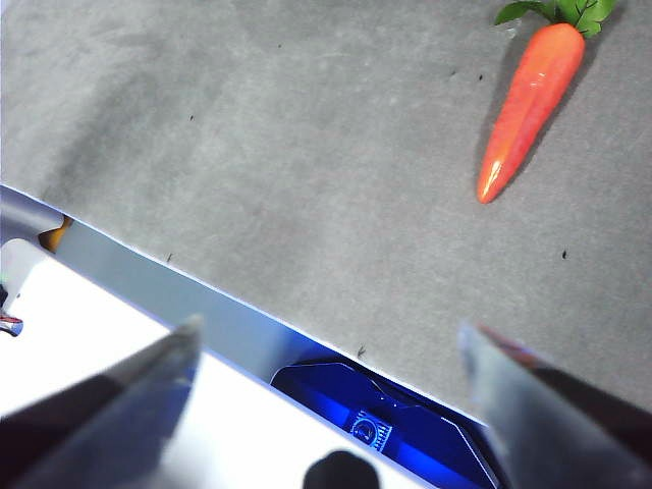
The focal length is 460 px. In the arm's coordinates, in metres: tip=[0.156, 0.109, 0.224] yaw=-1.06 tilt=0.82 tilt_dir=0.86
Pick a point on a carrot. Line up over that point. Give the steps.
Carrot: pixel (531, 100)
Spot straight below the gripper: (436, 391)
Gap right in the image ≈ 0.087 m
Gap up in the image ≈ 0.196 m
Image right, in the arm's axes = (cos(yaw), sin(yaw)) = (cos(-1.06), sin(-1.06)) = (0.489, -0.872)
Image up, in the arm's axes = (-sin(yaw), cos(yaw)) = (0.872, 0.489)
Move = gap right · image right + gap up · image up = 0.087 · (0.489, -0.872) + 0.196 · (0.872, 0.489) = (0.213, 0.020) m
New position = tip + move = (0.156, 0.109) + (0.213, 0.020) = (0.369, 0.129) m
Length of the move = √(0.213² + 0.020²) = 0.214 m
Lined up before moving (within 0.02 m)? 0.214 ≥ 0.02, so no
